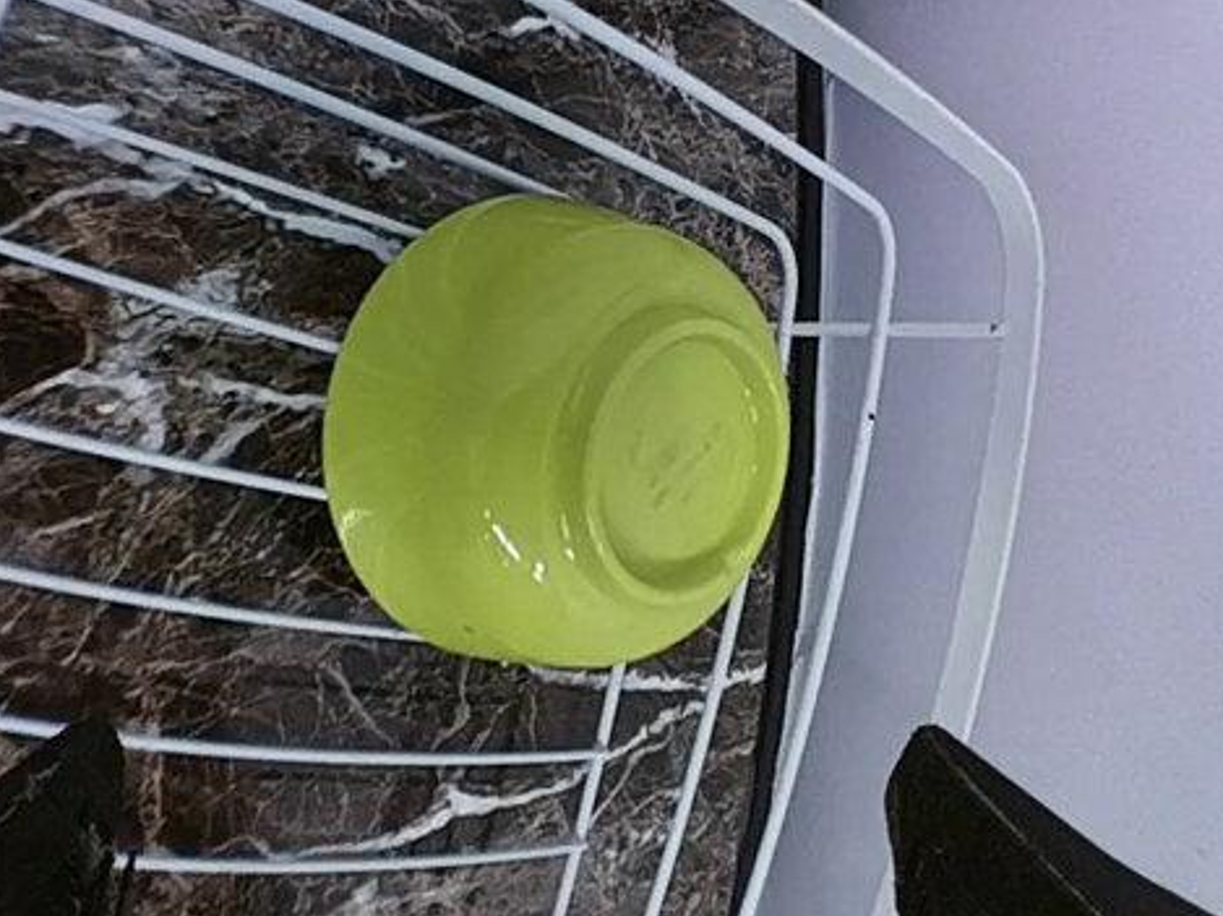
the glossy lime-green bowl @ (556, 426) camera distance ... 159 mm
